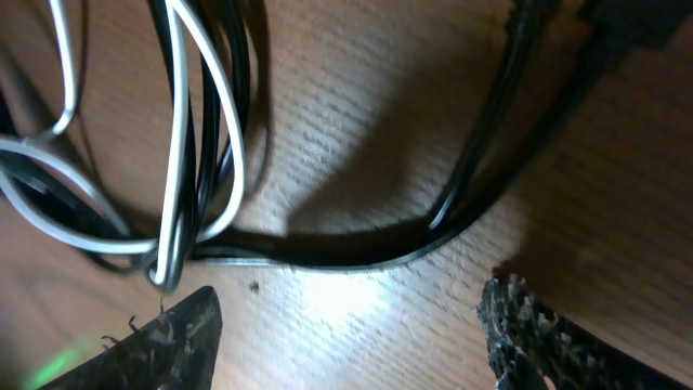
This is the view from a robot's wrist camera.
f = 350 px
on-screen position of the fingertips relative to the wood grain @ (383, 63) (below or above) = below
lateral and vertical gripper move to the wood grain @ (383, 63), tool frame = right: 0.010m, then up: 0.065m
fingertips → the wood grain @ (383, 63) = 0.068m
